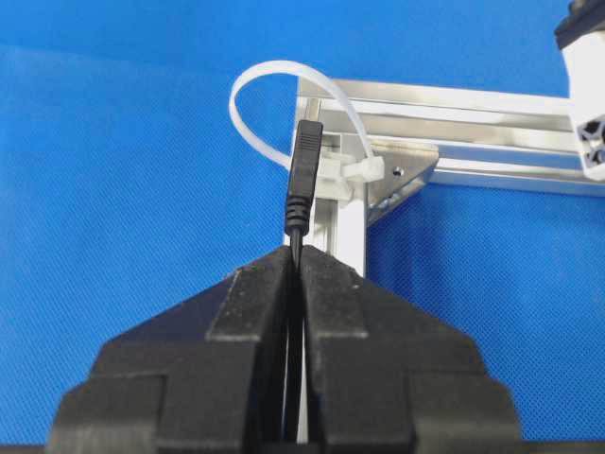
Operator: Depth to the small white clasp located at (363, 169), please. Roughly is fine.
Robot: 0.21 m
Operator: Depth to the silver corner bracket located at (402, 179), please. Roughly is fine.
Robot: 0.23 m
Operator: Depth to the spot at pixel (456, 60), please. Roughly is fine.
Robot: 0.29 m
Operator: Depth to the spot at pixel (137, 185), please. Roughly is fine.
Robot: 0.25 m
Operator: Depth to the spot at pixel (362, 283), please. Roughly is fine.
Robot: 0.12 m
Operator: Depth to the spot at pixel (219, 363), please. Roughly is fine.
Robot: 0.09 m
